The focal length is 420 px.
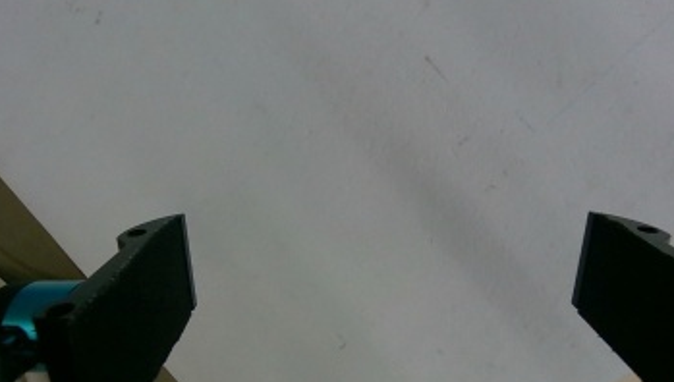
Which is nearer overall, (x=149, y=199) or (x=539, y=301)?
(x=539, y=301)

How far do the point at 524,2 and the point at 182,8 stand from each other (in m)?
0.18

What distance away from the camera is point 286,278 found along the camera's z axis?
0.779 ft

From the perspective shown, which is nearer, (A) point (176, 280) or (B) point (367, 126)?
(A) point (176, 280)

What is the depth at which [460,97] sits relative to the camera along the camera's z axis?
21.3 centimetres

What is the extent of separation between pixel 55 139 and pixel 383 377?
0.24 m

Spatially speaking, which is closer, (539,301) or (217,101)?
(539,301)

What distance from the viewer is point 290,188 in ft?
0.76

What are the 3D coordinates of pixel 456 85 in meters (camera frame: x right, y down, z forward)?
(0.060, -0.053, 0.213)

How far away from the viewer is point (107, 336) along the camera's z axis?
2.58 inches

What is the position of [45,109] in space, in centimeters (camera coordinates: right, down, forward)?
(-18.0, -5.1, 25.9)

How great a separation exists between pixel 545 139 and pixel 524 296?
8.0 centimetres

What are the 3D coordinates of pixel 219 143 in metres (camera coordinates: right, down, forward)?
(-0.067, -0.027, 0.239)

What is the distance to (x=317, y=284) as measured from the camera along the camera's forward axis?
23.4 centimetres

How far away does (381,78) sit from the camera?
0.720 feet

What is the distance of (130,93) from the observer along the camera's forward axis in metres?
0.25

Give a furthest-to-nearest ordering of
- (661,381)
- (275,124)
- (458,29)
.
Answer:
(275,124), (458,29), (661,381)

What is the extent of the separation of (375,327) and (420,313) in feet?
0.08

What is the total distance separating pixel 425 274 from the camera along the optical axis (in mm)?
223

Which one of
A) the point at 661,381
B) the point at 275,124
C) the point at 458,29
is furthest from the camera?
the point at 275,124

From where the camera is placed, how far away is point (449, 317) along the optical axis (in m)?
0.22

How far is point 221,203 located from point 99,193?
0.264ft

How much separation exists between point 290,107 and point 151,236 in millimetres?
156
